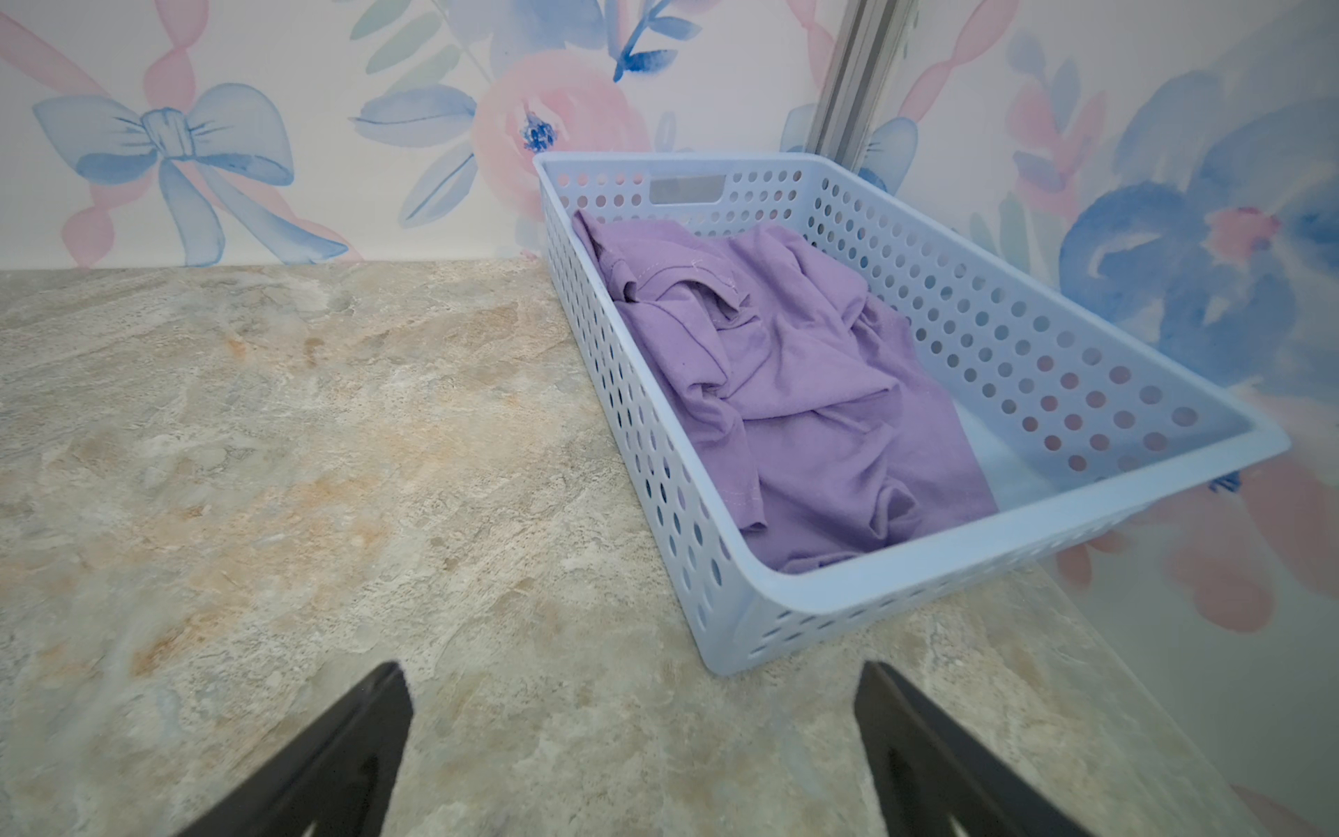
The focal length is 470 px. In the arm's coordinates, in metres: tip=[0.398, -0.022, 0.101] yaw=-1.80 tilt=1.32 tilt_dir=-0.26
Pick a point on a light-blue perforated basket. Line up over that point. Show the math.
Light-blue perforated basket: pixel (1099, 428)
Going straight down, the gripper lands at: (619, 803)
Gap right in the picture ≈ 0.242 m
Gap up in the picture ≈ 0.143 m
Picture right, in the arm's axes = (cos(yaw), sin(yaw)) = (cos(-1.80), sin(-1.80)) = (-0.227, -0.974)
Picture up, in the arm's axes = (-sin(yaw), cos(yaw)) = (0.974, -0.227)
Move = gap right × picture right + gap up × picture up = 0.242 × (-0.227, -0.974) + 0.143 × (0.974, -0.227) = (0.084, -0.268) m
Goal = tip + move = (0.398, -0.022) + (0.084, -0.268) = (0.482, -0.290) m
Length of the move = √(0.084² + (-0.268)²) = 0.281 m
Lined up already (within 0.02 m)? 0.281 ≥ 0.02, so no
